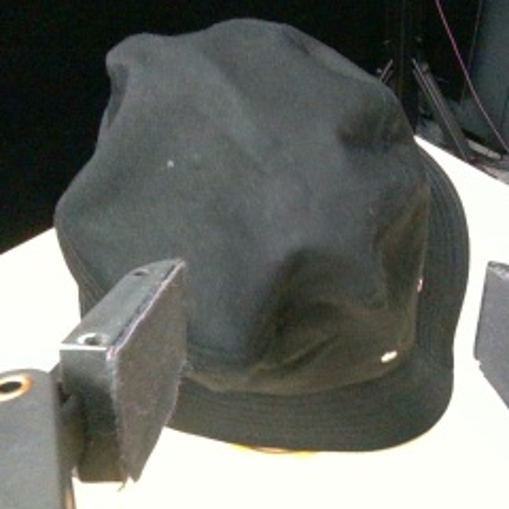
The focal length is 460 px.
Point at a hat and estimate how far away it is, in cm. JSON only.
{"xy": [259, 174], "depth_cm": 16.9}
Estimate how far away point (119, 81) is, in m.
0.198
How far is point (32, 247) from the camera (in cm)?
52.0
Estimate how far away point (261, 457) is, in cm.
32.9
